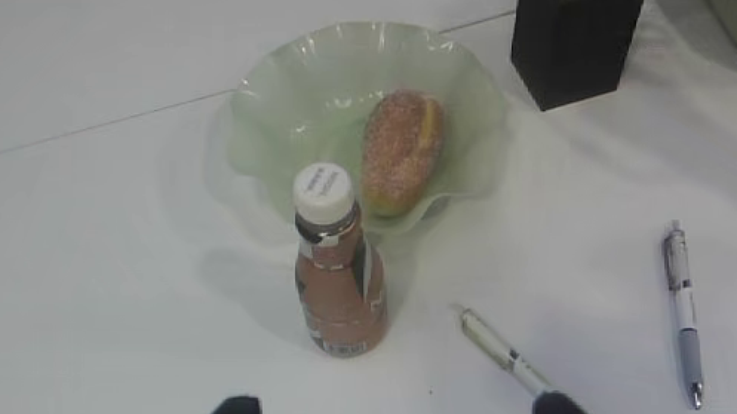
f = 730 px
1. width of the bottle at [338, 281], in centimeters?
5.1
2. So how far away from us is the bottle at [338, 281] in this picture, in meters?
0.434
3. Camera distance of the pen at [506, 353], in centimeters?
50.0
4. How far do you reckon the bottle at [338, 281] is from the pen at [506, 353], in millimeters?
139
